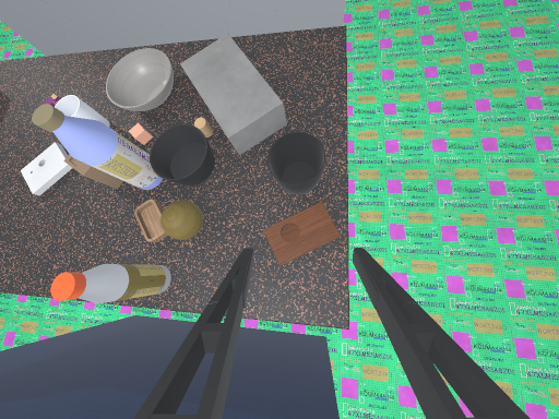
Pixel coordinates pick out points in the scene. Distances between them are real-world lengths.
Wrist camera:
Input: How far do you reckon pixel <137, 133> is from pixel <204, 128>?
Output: around 14.6 cm
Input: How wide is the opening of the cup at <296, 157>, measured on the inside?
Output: around 8.1 cm
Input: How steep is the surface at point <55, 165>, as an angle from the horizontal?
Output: around 1 degree
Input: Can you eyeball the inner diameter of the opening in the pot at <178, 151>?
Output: around 10.4 cm
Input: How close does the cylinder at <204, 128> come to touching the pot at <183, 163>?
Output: around 0.7 cm
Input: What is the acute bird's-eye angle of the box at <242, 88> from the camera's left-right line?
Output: around 58 degrees
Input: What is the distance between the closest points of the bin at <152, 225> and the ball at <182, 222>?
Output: around 1.2 cm
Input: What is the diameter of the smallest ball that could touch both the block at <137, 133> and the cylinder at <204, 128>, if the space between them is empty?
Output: around 11.0 cm
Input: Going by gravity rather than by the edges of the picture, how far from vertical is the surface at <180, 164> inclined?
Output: around 90 degrees
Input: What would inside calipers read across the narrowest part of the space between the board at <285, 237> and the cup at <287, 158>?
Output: around 2.4 cm
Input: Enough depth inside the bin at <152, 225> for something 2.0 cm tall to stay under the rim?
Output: no
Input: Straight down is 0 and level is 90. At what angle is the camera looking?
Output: around 17 degrees
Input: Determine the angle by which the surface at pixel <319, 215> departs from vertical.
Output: around 90 degrees
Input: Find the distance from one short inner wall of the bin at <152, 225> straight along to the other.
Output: around 6.6 cm
